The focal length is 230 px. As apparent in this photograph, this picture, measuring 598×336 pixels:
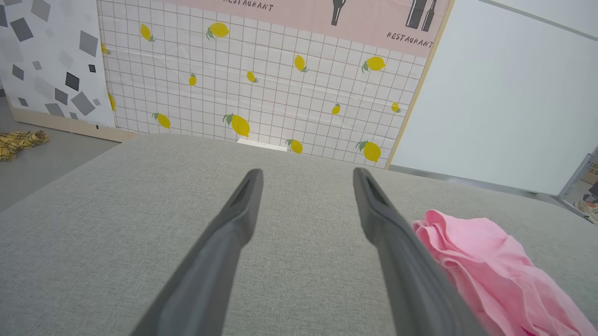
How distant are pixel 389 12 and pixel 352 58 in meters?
0.185

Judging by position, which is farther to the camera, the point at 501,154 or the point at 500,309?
the point at 501,154

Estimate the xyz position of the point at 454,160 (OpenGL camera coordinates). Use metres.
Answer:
(0.800, -0.011, -1.146)

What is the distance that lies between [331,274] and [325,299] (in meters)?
0.027

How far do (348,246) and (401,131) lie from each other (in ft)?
2.641

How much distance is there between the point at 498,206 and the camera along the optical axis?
44.2 cm

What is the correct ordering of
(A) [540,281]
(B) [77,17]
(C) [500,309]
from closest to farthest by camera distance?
(C) [500,309] → (A) [540,281] → (B) [77,17]

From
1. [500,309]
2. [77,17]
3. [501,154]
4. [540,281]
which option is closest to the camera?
[500,309]

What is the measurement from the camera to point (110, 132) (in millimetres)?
1044

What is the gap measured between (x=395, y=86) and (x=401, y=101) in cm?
6.7

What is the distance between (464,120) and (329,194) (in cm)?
102.3

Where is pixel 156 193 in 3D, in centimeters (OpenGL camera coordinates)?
(-19.2, -4.9, -30.3)

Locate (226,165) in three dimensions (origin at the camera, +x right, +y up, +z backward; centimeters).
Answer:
(-12.4, -1.2, -39.0)

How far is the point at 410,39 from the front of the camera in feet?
2.638

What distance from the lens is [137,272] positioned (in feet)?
0.678

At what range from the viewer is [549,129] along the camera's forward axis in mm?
1042

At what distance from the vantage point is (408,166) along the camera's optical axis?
1.174 m

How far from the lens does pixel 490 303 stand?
194 mm

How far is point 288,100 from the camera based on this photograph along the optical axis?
0.920 meters

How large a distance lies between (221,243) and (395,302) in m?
0.053

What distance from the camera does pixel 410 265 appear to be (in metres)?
0.061

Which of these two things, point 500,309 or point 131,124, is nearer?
point 500,309

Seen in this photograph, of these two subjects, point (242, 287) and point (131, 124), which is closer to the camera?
point (242, 287)
